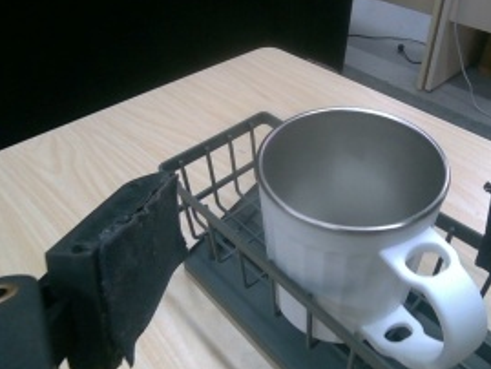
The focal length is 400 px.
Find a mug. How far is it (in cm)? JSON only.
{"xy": [353, 168], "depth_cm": 22.8}
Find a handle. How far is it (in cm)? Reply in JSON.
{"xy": [426, 353], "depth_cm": 17.0}
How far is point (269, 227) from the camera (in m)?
0.177
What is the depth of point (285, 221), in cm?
15.9
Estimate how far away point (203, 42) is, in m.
1.069
